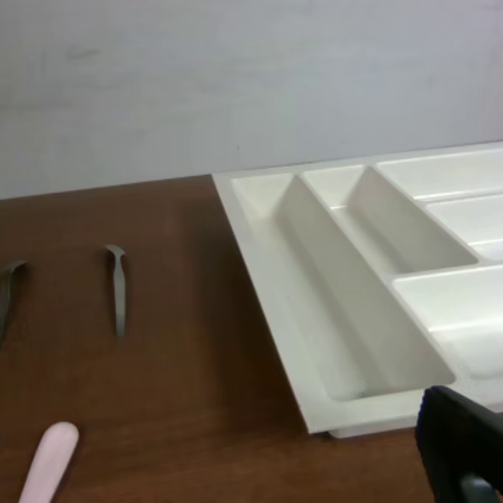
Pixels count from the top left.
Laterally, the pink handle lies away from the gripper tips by 0.090 m to the left.
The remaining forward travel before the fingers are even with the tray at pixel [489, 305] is 0.220 m.
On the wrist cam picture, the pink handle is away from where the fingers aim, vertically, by 0.152 m down.
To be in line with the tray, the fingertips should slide 0.215 m to the right.
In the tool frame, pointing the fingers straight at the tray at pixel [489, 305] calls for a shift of 0.215 m to the right and 0.115 m down.
